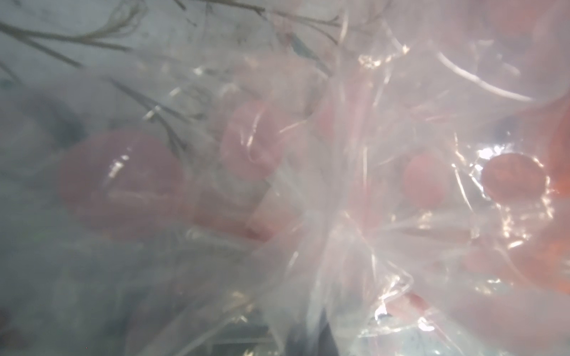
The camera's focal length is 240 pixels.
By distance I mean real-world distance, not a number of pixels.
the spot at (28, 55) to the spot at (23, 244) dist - 1.7 inches
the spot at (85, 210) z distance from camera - 2.8 inches
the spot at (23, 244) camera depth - 2.6 inches
